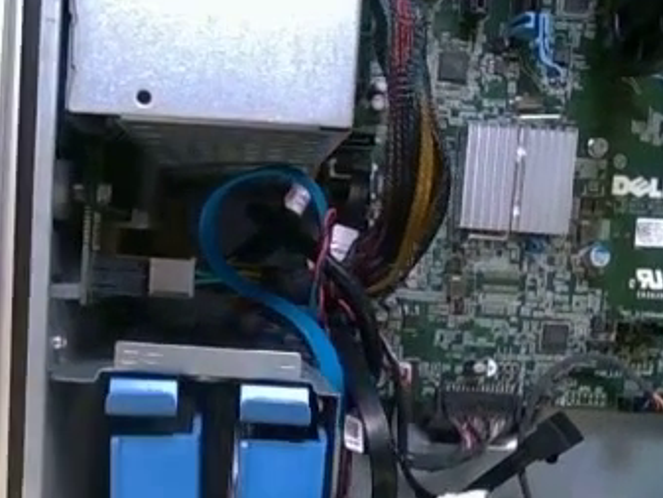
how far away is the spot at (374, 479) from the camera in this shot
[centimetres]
around 21.6 cm

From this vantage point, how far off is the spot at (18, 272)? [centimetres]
around 16.1 cm

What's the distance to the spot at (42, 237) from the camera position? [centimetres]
around 16.1 cm

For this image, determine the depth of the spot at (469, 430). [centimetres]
around 32.1 cm

